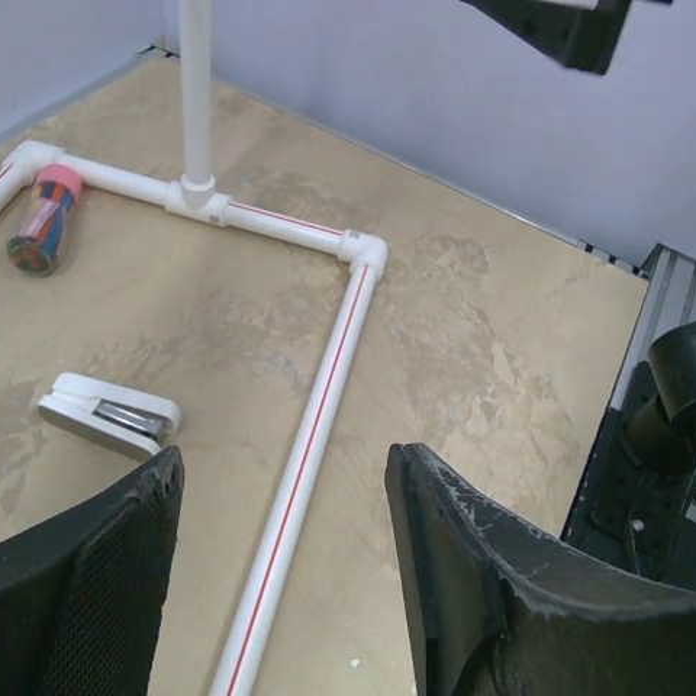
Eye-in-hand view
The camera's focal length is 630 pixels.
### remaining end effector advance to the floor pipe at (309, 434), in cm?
21.1 centimetres

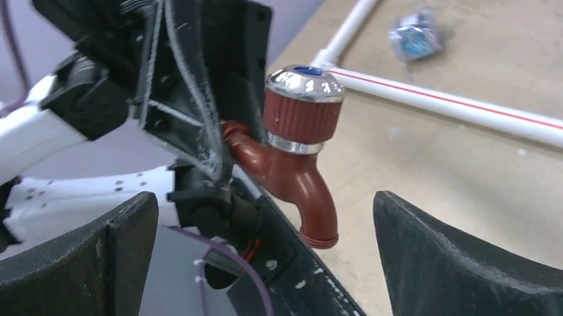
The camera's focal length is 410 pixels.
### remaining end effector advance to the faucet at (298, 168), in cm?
4.2 centimetres

